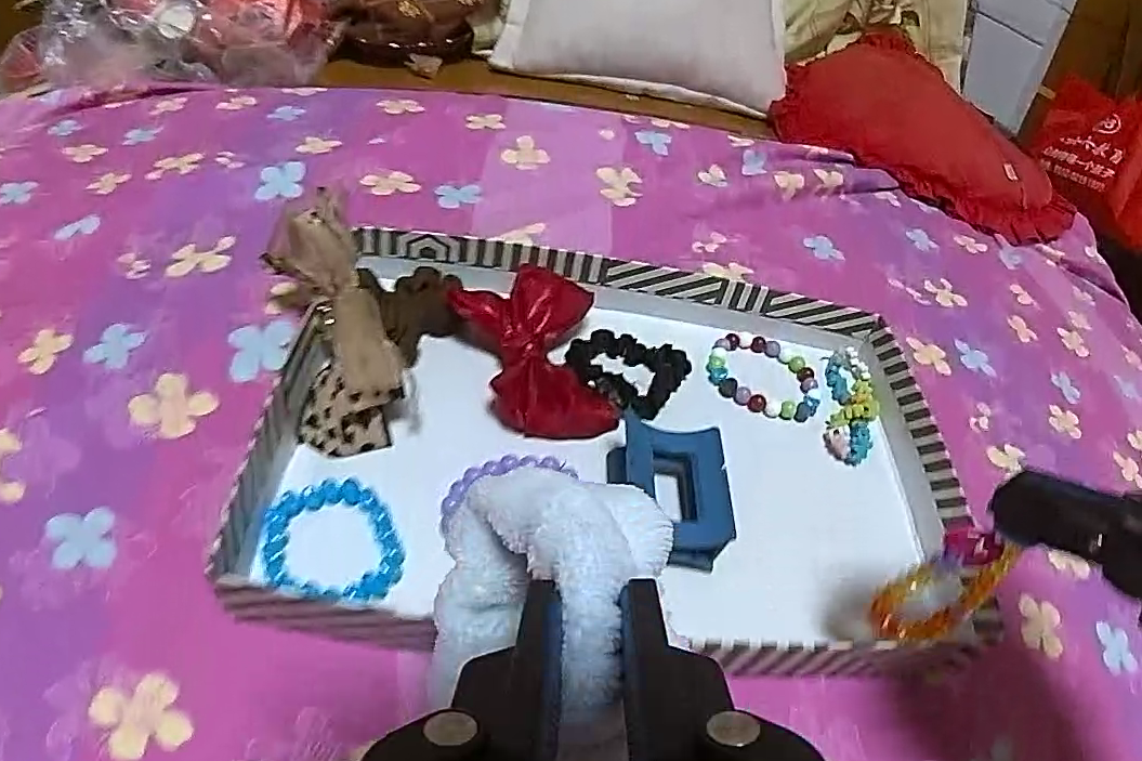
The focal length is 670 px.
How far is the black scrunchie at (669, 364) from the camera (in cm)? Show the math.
Actual size ~ 5.7 cm
Edge pixels: (588, 335), (671, 395)
Size in pixels = sqrt((671 - 588)**2 + (395 - 335)**2) = 102 px
Depth = focal length * actual size / size in pixels = 670 * 5.7 / 102 = 37.4 cm
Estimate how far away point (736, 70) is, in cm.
80.3
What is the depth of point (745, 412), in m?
0.36
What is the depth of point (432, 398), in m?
0.33
